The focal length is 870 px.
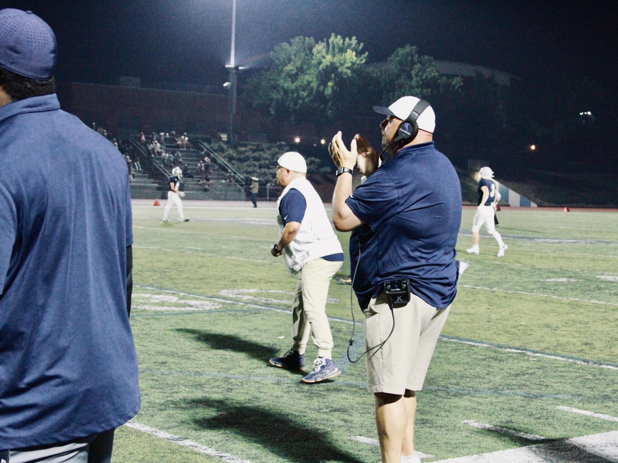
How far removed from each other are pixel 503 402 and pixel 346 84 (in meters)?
74.6

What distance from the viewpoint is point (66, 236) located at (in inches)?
91.4

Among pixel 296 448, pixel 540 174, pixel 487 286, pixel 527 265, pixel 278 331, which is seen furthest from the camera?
pixel 540 174

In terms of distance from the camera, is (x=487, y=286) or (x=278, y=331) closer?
(x=278, y=331)

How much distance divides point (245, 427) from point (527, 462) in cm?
183

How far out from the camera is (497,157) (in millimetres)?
79787

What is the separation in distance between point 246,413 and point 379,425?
6.02 ft

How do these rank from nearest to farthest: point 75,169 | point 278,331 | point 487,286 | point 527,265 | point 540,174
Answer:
1. point 75,169
2. point 278,331
3. point 487,286
4. point 527,265
5. point 540,174

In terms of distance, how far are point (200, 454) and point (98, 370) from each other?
2.86 metres

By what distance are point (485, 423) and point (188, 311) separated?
5.49 m

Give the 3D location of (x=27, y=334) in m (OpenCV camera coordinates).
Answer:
(-0.74, 0.27, 2.28)

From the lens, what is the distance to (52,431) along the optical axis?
234cm

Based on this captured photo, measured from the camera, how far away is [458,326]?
32.8ft

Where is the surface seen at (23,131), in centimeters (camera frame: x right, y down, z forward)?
(-76, -27, 231)

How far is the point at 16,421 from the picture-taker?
2.30 metres

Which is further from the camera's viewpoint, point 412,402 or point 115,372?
point 412,402

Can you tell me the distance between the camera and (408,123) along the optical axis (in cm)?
445

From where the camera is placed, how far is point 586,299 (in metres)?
12.5

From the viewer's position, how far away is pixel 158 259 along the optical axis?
54.9 feet

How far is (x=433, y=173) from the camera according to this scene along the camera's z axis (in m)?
4.40

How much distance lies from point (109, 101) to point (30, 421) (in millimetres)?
72240

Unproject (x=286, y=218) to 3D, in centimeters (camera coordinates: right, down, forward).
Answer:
(-19, -11, 719)
